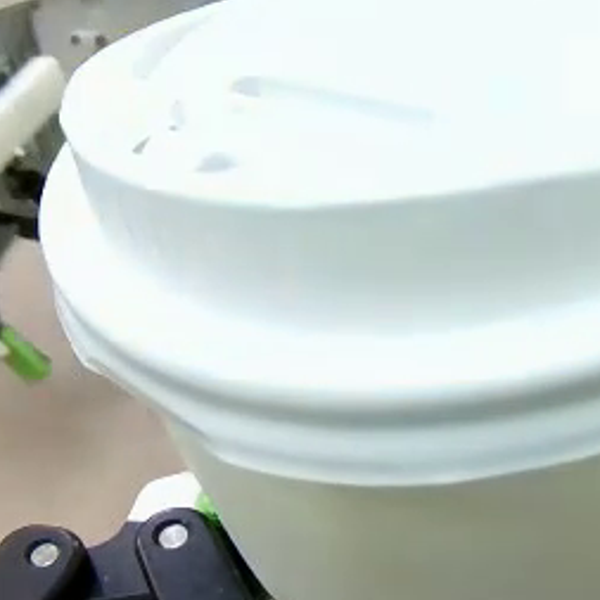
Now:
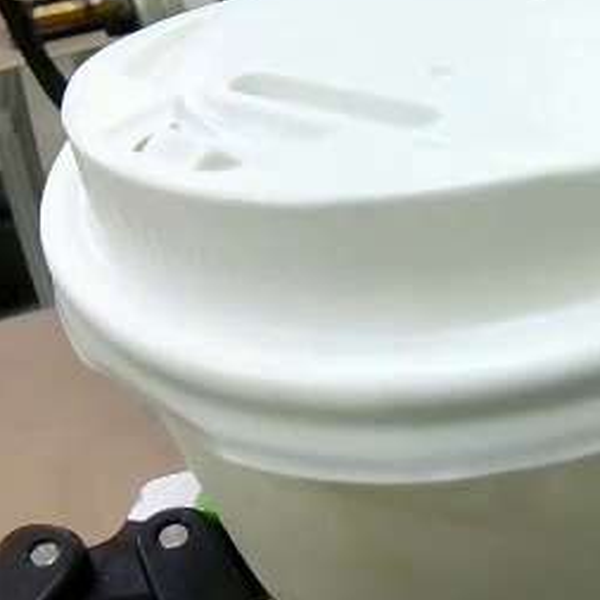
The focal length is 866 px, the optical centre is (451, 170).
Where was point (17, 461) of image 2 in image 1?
out of view
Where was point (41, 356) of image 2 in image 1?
out of view
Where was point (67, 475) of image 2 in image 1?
out of view
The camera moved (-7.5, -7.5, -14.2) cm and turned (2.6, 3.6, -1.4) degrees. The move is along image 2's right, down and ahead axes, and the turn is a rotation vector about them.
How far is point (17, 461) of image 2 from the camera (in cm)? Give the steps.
In image 1: out of view, so can't triangulate
Depth ≈ 70.4 cm
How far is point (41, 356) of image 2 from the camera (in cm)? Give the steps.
In image 1: out of view, so can't triangulate
Depth ≈ 85.4 cm
